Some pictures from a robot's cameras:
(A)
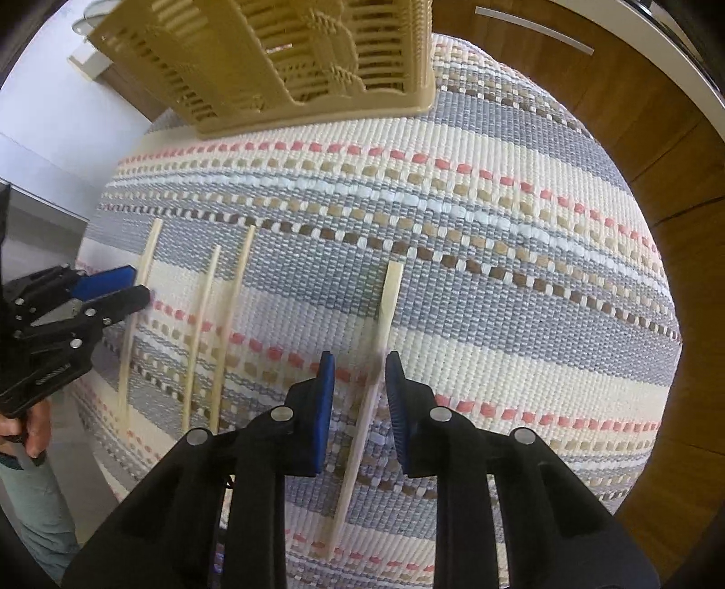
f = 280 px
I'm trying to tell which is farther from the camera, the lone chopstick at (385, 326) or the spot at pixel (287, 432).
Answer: The lone chopstick at (385, 326).
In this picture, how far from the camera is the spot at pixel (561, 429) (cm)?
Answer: 10.8 cm.
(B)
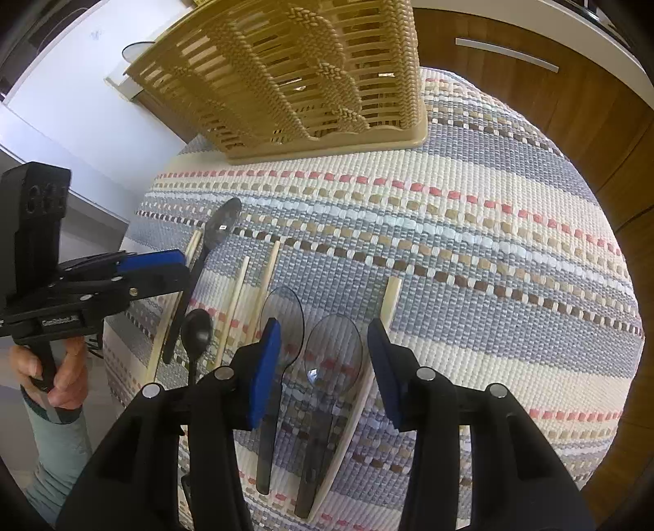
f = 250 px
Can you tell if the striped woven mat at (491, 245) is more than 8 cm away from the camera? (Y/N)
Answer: Y.
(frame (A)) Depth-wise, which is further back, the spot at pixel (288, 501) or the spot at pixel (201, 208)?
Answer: The spot at pixel (201, 208).
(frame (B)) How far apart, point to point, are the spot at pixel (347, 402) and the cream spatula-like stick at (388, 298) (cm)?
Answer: 6.7 cm.
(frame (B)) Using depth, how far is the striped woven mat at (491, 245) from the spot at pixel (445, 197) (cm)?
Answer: 4.2 cm.
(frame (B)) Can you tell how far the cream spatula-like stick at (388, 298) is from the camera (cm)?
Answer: 14.2 cm.
